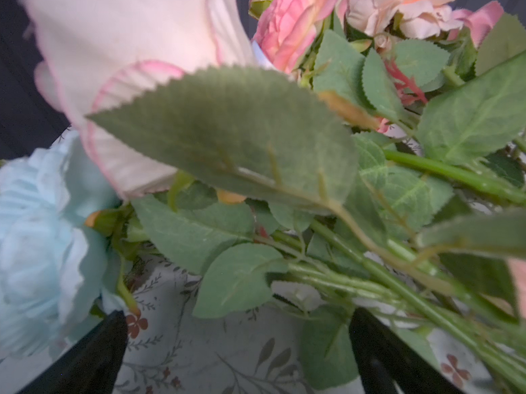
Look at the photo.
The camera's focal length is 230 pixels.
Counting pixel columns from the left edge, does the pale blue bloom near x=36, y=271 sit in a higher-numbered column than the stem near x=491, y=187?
No

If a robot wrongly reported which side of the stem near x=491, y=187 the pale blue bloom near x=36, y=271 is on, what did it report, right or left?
Right

